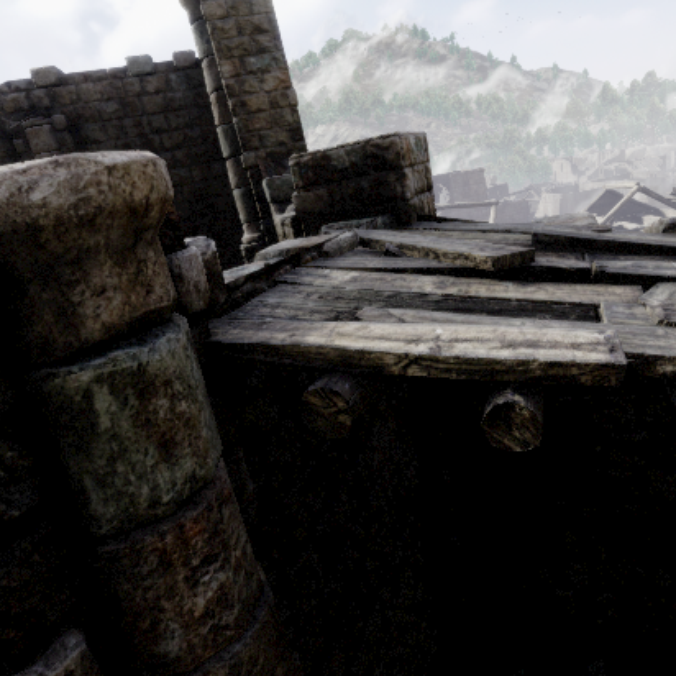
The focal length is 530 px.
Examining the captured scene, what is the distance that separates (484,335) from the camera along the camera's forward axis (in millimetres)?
2229

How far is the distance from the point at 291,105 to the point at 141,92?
6074mm

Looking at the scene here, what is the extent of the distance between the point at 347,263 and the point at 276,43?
8507 mm

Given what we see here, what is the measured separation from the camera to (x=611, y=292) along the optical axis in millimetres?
3055

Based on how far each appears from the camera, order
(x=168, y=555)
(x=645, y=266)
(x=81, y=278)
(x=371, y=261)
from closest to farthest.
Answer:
(x=81, y=278)
(x=168, y=555)
(x=645, y=266)
(x=371, y=261)

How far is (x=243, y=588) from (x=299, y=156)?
16.1 feet

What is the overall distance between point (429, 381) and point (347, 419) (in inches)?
167

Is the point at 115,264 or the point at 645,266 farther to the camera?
the point at 645,266

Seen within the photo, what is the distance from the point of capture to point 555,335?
84.6 inches

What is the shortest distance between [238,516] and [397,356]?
0.92 metres

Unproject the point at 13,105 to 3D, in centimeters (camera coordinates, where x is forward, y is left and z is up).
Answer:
(1421, 815, 584)

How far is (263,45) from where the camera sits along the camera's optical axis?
10.6 m

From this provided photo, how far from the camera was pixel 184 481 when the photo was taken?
1885 millimetres

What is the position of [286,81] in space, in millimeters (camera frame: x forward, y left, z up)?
(10787, 994, 5089)

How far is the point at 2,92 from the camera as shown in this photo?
14.1 metres

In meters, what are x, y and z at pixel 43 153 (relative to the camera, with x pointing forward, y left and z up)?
(14.08, 7.39, 4.63)

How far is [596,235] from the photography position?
439 cm

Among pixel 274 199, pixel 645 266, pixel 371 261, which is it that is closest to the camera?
pixel 645 266

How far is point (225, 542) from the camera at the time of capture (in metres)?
2.03

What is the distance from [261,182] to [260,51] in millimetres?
2418

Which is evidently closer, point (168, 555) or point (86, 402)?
point (86, 402)

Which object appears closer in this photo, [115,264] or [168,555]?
[115,264]

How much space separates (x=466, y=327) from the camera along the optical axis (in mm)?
2344
